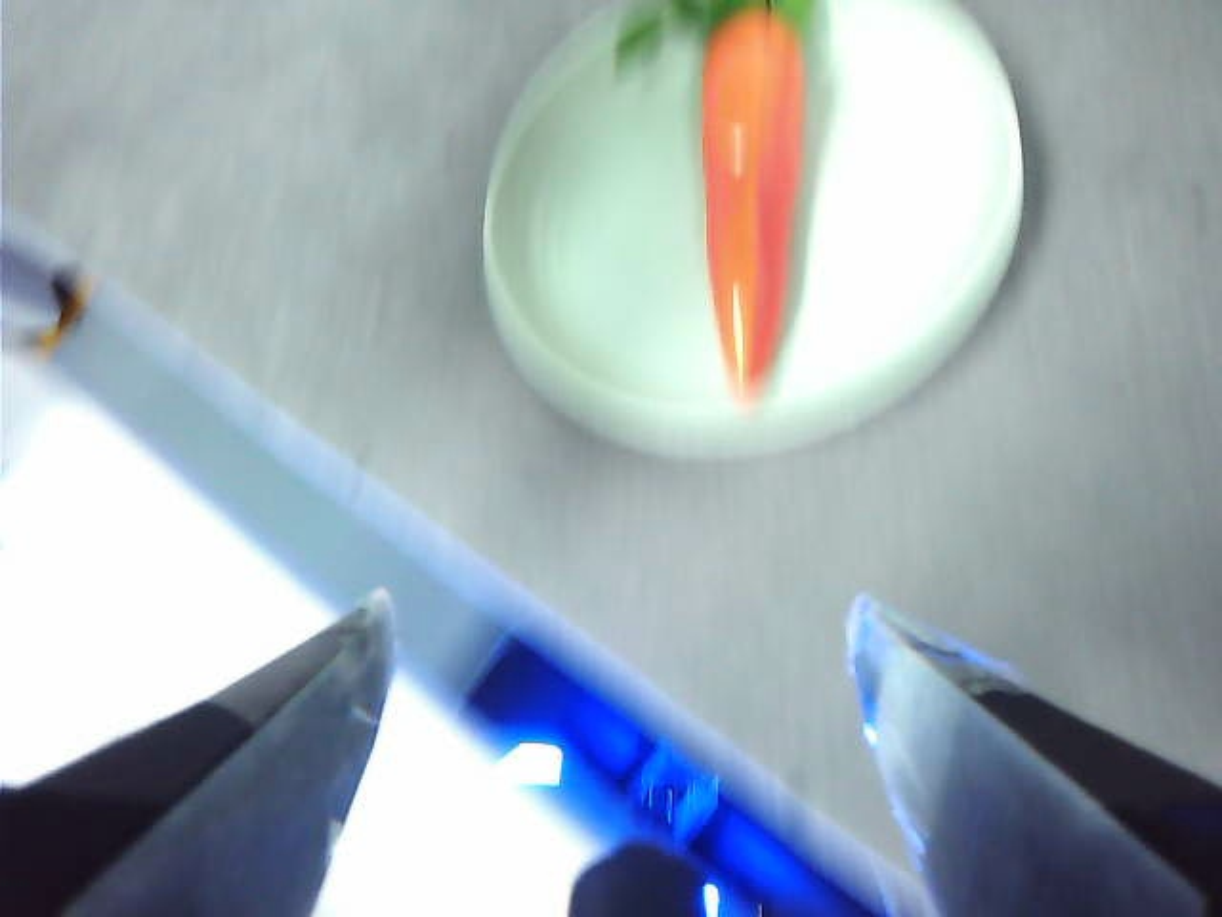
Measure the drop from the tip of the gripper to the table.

approx. 17.5 centimeters

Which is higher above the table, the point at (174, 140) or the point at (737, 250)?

the point at (737, 250)

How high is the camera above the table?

approx. 30.5 centimeters

